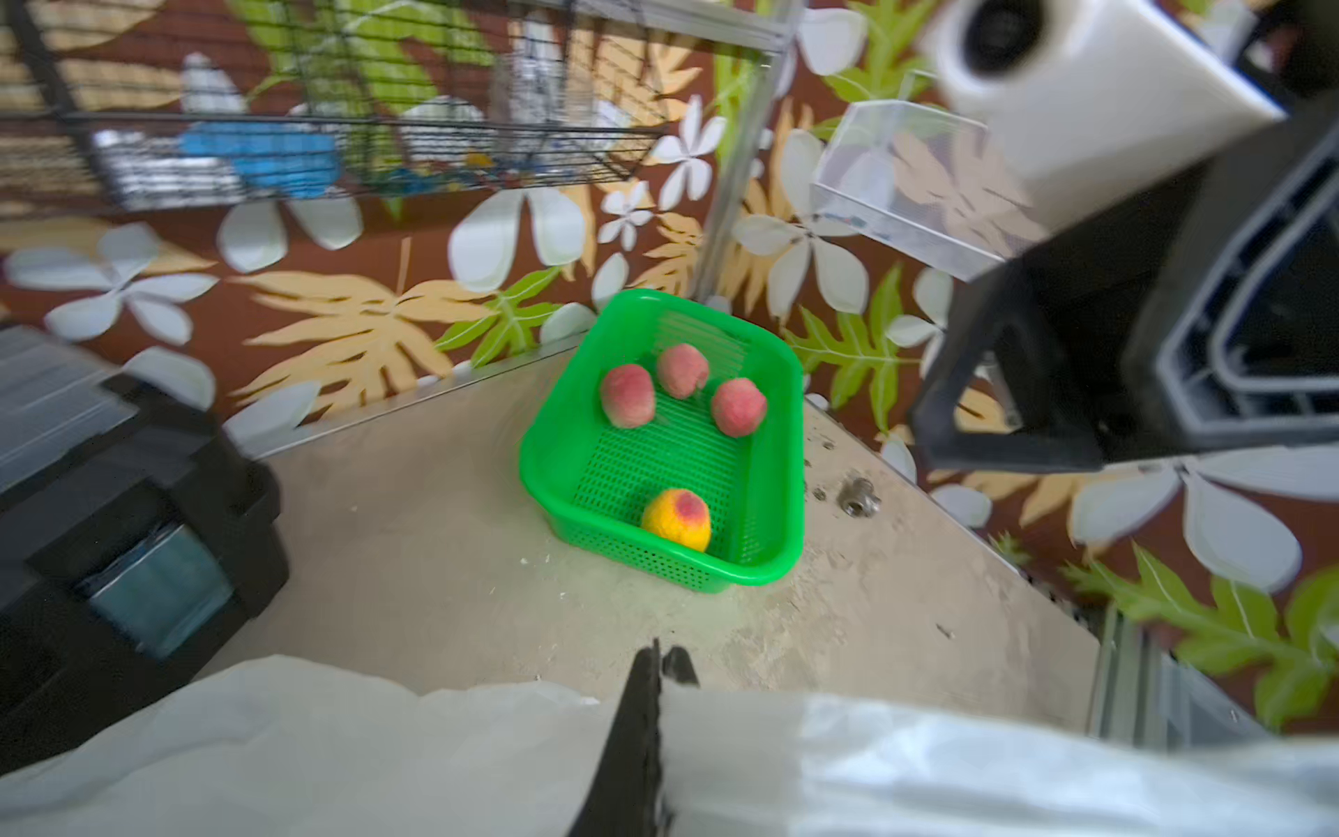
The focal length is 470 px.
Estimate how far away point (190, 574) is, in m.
0.28
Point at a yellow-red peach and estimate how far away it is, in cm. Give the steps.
Location: (676, 518)
Endpoints: (649, 503), (711, 528)
Size in pixels = sqrt((711 - 649)**2 + (528 - 503)**2) = 67 px
Real size ~ 6.4 cm
Distance from the camera = focal length * real size / size in pixels = 470 * 6.4 / 67 = 44.9 cm
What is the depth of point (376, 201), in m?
0.44
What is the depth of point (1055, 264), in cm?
14.4
